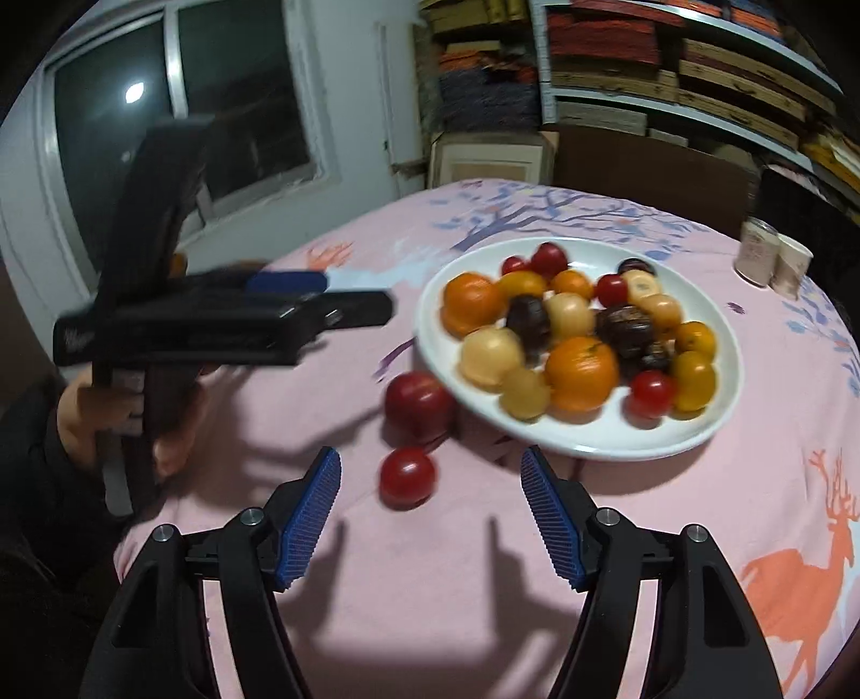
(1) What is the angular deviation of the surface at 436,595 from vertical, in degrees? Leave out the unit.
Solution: 90
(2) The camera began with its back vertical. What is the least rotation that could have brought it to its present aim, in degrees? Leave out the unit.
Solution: 40
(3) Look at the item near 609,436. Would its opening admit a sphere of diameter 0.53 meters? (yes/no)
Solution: No.
